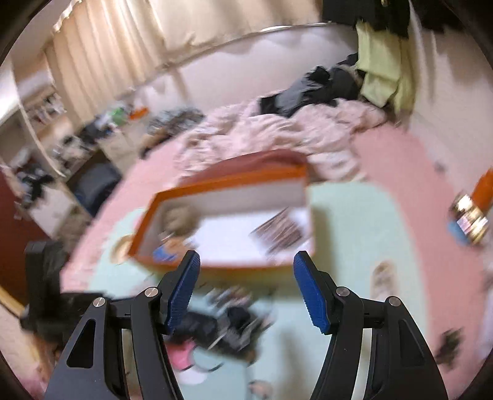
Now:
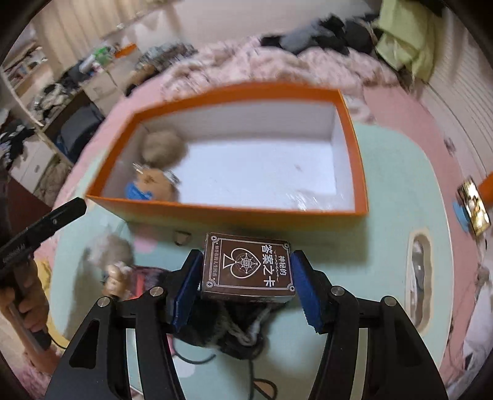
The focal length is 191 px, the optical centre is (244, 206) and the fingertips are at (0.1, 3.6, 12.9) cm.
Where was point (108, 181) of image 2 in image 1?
[141, 245]
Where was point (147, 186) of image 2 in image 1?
[172, 250]
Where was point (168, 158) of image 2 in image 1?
[186, 228]
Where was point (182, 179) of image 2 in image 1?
[199, 245]
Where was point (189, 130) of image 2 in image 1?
[202, 207]
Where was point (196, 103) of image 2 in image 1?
[206, 188]
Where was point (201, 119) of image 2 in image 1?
[210, 199]
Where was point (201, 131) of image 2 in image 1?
[211, 207]
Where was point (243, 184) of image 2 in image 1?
[242, 247]
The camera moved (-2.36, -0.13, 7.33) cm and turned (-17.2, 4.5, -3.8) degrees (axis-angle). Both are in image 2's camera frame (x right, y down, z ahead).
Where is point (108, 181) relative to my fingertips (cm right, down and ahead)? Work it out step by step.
Match in image 1: (141, 245)
Lens distortion: too large to triangulate
Depth by eye: about 17.0 cm
Right of the camera: about -14.9 cm
Down from the camera: about -2.7 cm
Offset = (right, down, depth) - fingertips = (-14.9, -2.7, 17.0) - (0.1, 3.6, 12.9) = (-15.0, -6.3, 4.1) cm
Between the fingers? no
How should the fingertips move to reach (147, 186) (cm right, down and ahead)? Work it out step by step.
Match in image 1: (172, 250)
Lens distortion: too large to triangulate
Depth by eye: about 17.4 cm
Right of the camera: about -9.7 cm
Down from the camera: about -2.0 cm
Offset = (right, down, depth) - fingertips = (-9.7, -2.0, 17.4) - (0.1, 3.6, 12.9) = (-9.8, -5.6, 4.5) cm
Between the fingers? no
